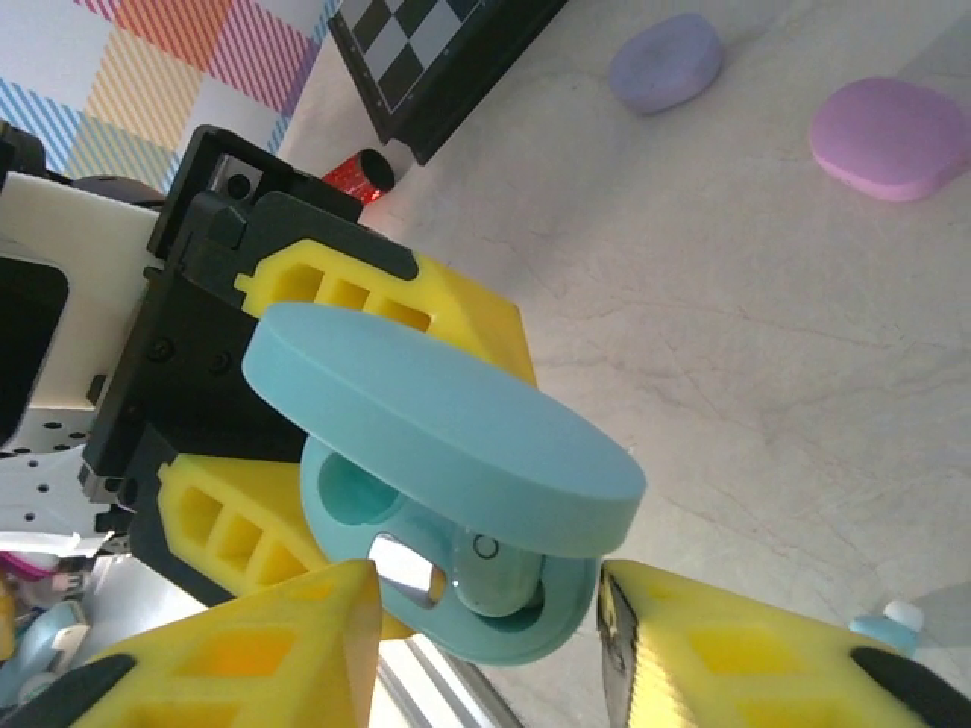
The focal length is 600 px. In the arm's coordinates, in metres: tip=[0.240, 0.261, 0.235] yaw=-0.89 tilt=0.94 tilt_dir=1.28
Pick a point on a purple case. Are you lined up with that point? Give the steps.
Purple case: pixel (665, 61)
Going straight down, the gripper lands at: (487, 590)
Error right in the picture ≈ -0.022 m, ignoring height (the point only appears right of the landing spot because of the viewpoint)
Error up in the picture ≈ 0.249 m
Picture right, in the arm's axes = (cos(yaw), sin(yaw)) = (cos(-0.89), sin(-0.89)) = (0.629, -0.777)
Picture up, in the arm's axes = (-sin(yaw), cos(yaw)) = (0.777, 0.629)
Move = error right × picture right + error up × picture up = -0.022 × (0.629, -0.777) + 0.249 × (0.777, 0.629) = (0.180, 0.174) m
Target = tip + move = (0.240, 0.261) + (0.180, 0.174) = (0.420, 0.435) m
Distance to move = √(0.180² + 0.174²) = 0.250 m
Lined up (within 0.02 m)? 0.250 ≥ 0.02, so no
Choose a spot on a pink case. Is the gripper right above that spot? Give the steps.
Pink case: pixel (895, 137)
Going straight down, the gripper lands at: (487, 590)
Error right in the picture ≈ 0.065 m
Error up in the picture ≈ 0.162 m
Picture right, in the arm's axes = (cos(yaw), sin(yaw)) = (cos(-0.89), sin(-0.89)) = (0.629, -0.777)
Picture up, in the arm's axes = (-sin(yaw), cos(yaw)) = (0.777, 0.629)
Move = error right × picture right + error up × picture up = 0.065 × (0.629, -0.777) + 0.162 × (0.777, 0.629) = (0.167, 0.051) m
Target = tip + move = (0.240, 0.261) + (0.167, 0.051) = (0.407, 0.312) m
Distance to move = √(0.167² + 0.051²) = 0.175 m
Lined up (within 0.02 m)? 0.175 ≥ 0.02, so no
